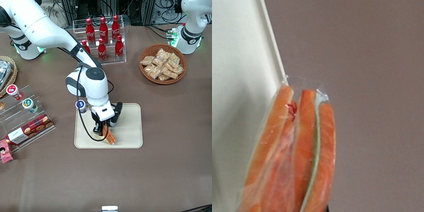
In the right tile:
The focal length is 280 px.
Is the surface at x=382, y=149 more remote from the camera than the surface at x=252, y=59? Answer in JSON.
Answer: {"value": true}
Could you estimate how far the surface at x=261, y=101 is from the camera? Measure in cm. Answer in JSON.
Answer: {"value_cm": 27.4}
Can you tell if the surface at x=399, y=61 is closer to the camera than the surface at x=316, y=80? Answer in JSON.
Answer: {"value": false}
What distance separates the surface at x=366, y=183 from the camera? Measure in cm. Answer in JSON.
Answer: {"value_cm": 32.3}
